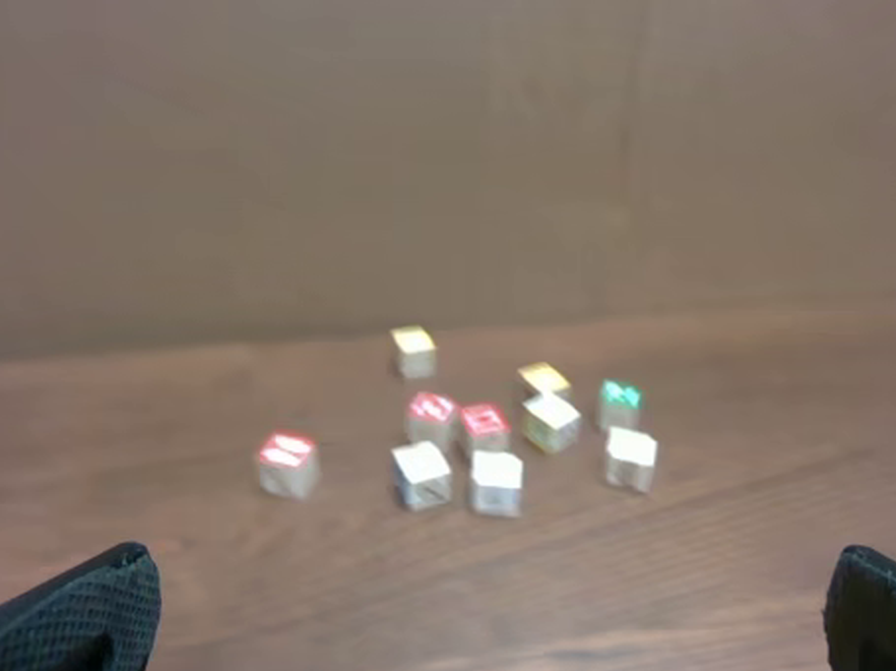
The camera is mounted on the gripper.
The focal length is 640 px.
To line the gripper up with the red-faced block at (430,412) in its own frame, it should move 4.2 centimetres to the left and 18.5 centimetres down.
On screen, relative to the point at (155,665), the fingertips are higher.
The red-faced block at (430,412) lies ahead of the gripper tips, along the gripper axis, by 35.5 centimetres.
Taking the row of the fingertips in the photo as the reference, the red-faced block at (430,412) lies above it.
